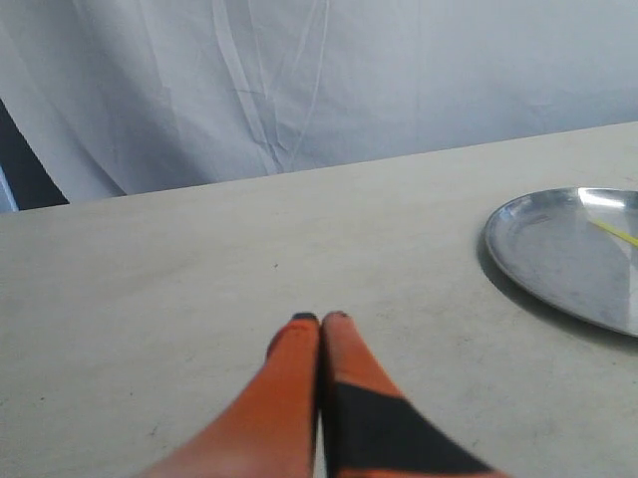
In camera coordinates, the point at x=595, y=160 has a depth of 0.655 meters.
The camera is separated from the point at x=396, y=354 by 0.369 meters.
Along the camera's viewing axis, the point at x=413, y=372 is 0.353 meters out.
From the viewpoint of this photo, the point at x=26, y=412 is 0.348 meters away.
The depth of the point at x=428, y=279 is 0.448 meters.
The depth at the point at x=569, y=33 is 0.805 meters.
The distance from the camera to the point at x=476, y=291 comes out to 0.429 meters.
